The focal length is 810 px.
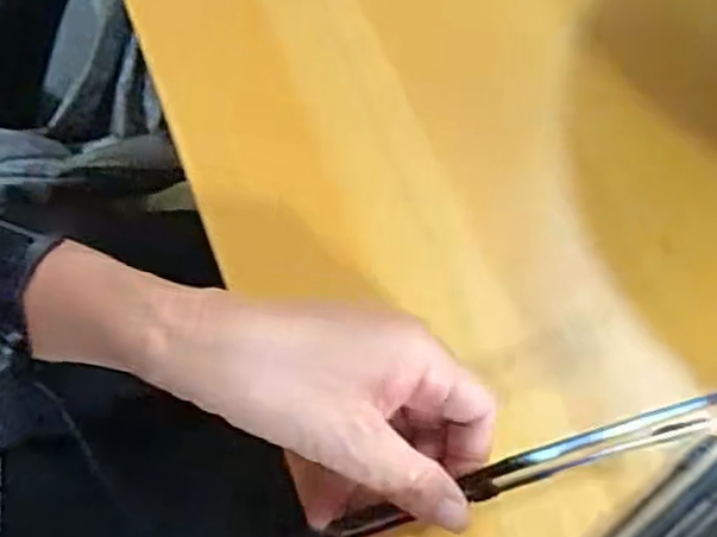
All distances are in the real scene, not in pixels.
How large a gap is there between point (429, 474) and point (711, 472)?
134 mm

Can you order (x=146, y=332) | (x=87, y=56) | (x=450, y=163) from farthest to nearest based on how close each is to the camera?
(x=87, y=56) → (x=450, y=163) → (x=146, y=332)

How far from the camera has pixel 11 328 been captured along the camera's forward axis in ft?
0.96

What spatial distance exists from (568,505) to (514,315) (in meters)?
0.08

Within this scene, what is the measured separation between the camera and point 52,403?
1.474ft

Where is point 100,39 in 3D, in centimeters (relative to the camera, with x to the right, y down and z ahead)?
(-17.6, -15.6, 54.2)

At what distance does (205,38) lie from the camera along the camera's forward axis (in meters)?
0.40

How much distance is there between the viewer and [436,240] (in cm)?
37.3

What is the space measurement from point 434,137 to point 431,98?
23mm

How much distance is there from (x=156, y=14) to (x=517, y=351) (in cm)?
24.1

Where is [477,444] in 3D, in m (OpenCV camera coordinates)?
(0.045, 0.067, 0.313)

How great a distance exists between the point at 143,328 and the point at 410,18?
22.4 centimetres

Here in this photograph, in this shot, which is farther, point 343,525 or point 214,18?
point 214,18

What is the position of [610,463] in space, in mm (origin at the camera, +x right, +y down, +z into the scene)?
(105, 82, 346)

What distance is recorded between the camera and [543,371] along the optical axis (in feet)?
1.19

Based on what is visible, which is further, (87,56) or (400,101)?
(87,56)

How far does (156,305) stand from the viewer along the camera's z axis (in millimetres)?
275

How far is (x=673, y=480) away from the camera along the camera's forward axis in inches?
13.65

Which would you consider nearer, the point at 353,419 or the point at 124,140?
the point at 353,419

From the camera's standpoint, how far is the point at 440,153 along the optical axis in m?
0.39

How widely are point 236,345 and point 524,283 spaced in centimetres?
15.5

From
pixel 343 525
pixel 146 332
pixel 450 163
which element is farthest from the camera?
pixel 450 163

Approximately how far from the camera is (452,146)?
389 millimetres
